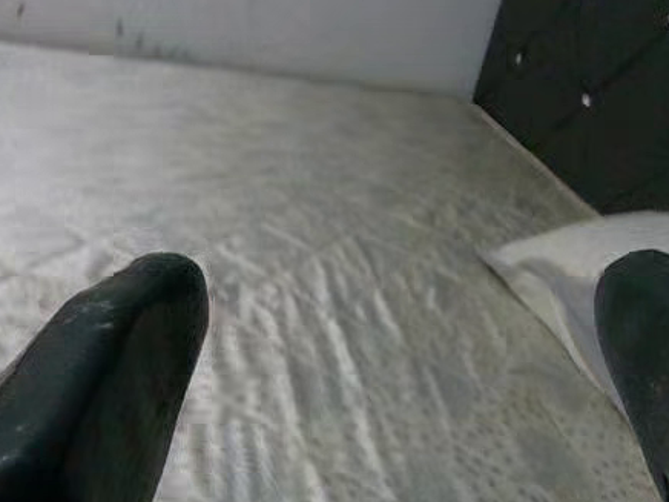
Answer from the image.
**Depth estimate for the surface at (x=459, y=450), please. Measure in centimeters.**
~58.8 cm

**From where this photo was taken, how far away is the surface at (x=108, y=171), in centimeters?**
~90.6 cm

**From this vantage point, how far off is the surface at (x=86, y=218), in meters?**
~0.795 m

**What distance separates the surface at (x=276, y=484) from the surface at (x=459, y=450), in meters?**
~0.180 m

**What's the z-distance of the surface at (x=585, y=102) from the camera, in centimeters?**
~115.2 cm

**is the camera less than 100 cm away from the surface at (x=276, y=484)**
yes

